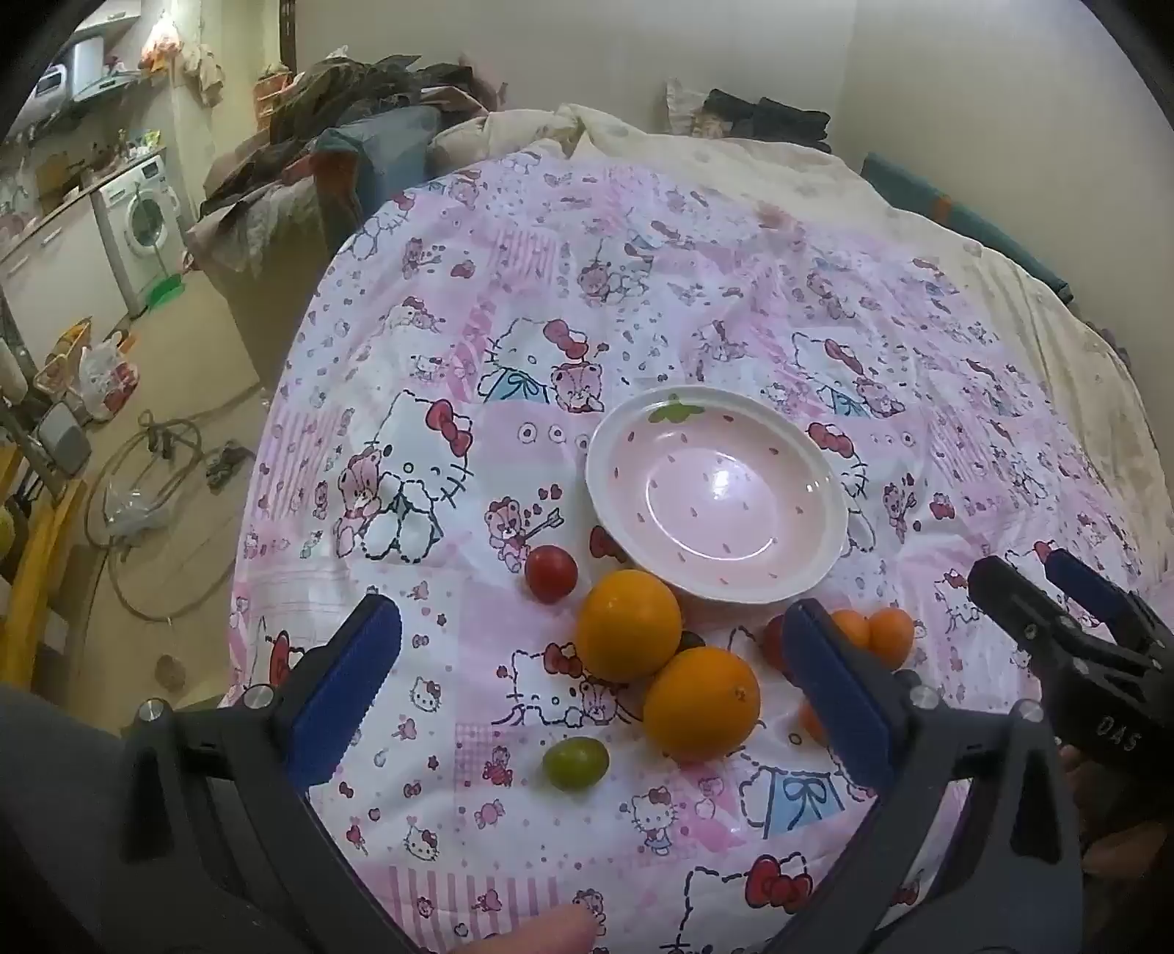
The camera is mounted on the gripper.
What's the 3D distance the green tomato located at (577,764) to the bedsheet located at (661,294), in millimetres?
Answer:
465 millimetres.
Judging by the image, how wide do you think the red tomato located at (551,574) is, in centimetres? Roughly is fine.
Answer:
3 centimetres.
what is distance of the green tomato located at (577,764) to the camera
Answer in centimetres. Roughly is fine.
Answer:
18 centimetres.
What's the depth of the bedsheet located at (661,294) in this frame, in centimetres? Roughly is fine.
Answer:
49 centimetres.
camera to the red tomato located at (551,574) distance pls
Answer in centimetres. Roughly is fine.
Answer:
26 centimetres.
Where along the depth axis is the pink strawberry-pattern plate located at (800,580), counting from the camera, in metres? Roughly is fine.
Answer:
0.26 metres.
